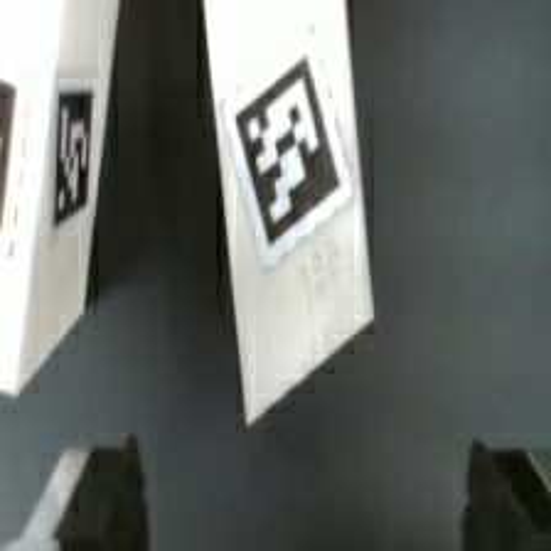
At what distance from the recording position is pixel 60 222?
0.346 ft

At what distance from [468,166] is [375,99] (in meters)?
0.035

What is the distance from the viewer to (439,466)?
136 millimetres

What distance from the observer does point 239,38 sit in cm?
9.4

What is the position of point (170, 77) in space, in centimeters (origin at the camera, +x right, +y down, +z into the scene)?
(-3.5, -3.5, 12.6)

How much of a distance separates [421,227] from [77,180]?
0.109 meters

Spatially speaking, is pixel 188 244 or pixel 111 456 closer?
pixel 111 456

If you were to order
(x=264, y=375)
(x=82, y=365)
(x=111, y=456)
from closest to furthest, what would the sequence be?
(x=111, y=456), (x=264, y=375), (x=82, y=365)

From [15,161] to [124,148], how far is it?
0.036 m

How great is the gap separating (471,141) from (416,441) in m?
0.061

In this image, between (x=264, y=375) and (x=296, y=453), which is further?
(x=296, y=453)

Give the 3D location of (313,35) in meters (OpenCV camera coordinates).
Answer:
(0.008, -0.032, 0.094)

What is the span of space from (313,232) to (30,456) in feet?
0.334

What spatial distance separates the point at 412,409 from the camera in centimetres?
13.5

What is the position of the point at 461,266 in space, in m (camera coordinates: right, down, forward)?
(0.063, -0.001, 0.134)

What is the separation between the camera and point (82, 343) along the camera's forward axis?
4.97 inches

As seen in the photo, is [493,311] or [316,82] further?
[493,311]

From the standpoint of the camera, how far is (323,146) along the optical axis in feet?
0.312

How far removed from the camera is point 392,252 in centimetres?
13.3

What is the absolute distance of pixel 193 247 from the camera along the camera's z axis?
5.03 inches

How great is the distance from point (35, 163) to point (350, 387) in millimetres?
99

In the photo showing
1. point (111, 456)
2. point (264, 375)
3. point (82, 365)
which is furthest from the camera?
point (82, 365)

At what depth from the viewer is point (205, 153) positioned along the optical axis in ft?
0.417
